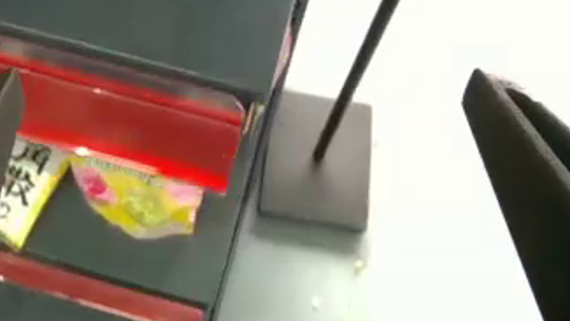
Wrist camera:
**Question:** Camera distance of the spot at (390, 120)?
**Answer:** Roughly 134.3 cm

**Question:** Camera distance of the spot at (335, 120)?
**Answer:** Roughly 107.0 cm

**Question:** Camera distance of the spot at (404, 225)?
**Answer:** Roughly 126.2 cm

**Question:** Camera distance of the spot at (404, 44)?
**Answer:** Roughly 142.2 cm

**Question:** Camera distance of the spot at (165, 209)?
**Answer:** Roughly 54.8 cm

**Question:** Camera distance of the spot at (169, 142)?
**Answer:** Roughly 22.3 cm

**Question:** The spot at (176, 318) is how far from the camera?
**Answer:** Roughly 59.6 cm

